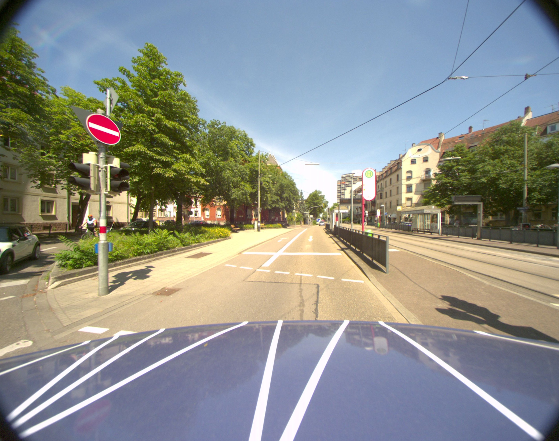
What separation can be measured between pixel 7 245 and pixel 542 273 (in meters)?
17.9

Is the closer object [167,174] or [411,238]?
[167,174]

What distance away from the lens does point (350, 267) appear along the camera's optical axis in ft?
25.1

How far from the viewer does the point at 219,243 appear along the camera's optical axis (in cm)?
1282

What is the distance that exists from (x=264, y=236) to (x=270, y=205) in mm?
17163

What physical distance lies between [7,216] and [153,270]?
23371mm

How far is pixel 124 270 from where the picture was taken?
643 cm

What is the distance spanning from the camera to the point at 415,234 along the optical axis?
23125 millimetres

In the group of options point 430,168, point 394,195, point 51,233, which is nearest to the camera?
point 51,233

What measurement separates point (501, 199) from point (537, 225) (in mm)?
19428

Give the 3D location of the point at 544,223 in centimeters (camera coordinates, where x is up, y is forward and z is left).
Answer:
(-12, 3234, -4351)

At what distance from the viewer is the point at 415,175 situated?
48185 mm

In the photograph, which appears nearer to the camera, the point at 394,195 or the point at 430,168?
the point at 430,168

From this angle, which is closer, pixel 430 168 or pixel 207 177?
pixel 207 177

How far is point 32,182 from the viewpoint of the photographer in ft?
65.0

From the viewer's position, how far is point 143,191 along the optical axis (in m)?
9.96

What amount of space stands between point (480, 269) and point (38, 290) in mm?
13803

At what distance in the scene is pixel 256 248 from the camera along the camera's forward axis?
481 inches

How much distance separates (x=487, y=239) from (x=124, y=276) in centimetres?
2046

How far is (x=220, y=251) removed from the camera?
406 inches

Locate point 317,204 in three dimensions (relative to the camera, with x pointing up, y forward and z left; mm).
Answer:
(7028, 74302, -14094)

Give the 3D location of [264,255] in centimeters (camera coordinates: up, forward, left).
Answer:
(-163, 961, 80)

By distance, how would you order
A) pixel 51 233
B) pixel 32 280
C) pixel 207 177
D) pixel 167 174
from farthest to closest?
pixel 51 233 > pixel 207 177 > pixel 167 174 > pixel 32 280
